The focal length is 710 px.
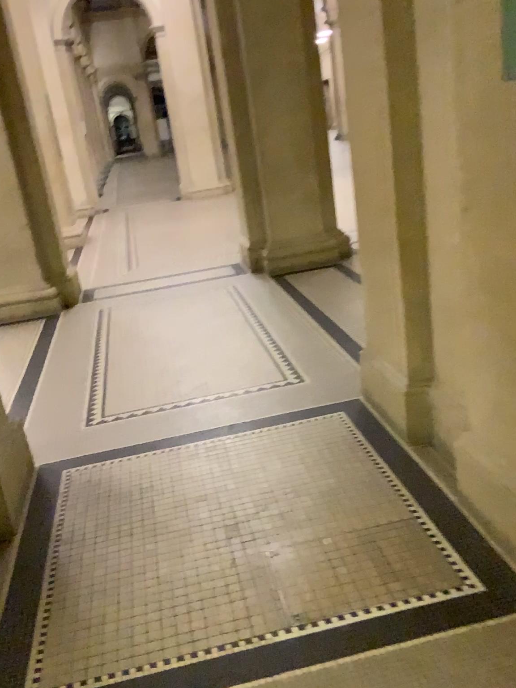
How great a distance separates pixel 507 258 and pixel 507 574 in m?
0.95

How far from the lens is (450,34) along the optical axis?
216cm

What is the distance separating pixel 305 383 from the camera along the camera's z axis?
391 centimetres

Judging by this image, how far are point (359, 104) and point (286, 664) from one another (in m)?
2.08

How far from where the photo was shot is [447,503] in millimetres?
2540

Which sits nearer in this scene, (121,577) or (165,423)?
(121,577)

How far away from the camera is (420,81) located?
253 cm

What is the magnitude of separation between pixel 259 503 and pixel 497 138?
158 cm

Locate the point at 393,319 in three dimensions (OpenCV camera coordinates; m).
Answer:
(0.59, -0.11, 3.12)

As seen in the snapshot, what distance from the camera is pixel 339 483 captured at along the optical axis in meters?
2.82

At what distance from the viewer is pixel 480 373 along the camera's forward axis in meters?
2.28

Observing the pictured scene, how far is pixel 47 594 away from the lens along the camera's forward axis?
2380mm

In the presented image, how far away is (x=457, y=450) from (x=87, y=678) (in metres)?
1.48

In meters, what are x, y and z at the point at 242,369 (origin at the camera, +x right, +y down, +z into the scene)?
(-0.09, 0.15, 4.24)

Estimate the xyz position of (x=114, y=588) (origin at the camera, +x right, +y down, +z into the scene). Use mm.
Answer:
(-477, 813, 2360)

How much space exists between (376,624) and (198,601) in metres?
0.57

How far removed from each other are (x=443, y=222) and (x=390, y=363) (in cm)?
85

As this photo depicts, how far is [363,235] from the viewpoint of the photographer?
10.0 feet

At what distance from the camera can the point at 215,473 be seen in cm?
305

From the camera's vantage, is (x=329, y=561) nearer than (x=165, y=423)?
Yes
